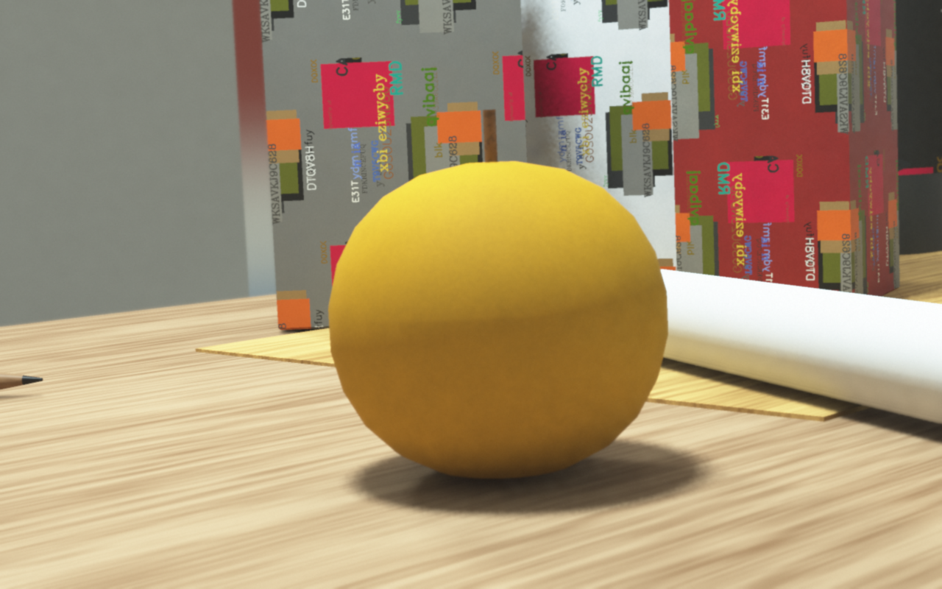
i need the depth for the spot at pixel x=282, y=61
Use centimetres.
53.4 cm.
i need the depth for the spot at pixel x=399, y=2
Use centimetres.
53.1 cm.
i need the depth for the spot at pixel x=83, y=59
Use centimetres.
537.1 cm.
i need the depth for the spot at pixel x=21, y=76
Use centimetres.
510.3 cm.
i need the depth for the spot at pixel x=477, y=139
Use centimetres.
53.5 cm.
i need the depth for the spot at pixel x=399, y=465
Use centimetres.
30.7 cm.
